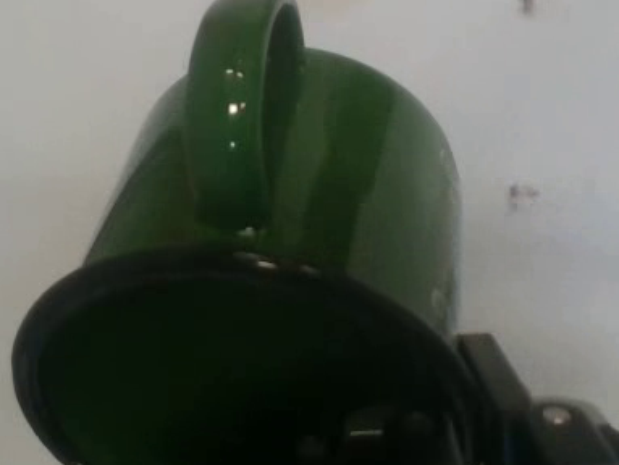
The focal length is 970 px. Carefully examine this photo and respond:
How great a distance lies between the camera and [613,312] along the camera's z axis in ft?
1.09

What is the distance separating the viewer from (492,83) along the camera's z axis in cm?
33.1

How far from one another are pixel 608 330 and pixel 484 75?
0.10 m

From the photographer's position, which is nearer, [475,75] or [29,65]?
[475,75]

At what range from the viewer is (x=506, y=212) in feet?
1.11

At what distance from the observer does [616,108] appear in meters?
0.32

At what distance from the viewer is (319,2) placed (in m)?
0.35

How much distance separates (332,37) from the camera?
13.65 inches

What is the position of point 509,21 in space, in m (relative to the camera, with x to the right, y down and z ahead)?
(0.066, -0.070, 0.326)

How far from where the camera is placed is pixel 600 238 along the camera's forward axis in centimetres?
32.9

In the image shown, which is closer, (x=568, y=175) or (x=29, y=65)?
(x=568, y=175)

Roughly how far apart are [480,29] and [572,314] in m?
0.10

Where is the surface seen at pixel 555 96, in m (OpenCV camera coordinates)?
(0.081, -0.045, 0.326)

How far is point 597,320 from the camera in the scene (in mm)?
335

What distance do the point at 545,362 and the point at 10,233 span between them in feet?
0.74

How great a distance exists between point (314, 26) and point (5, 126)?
0.14 meters
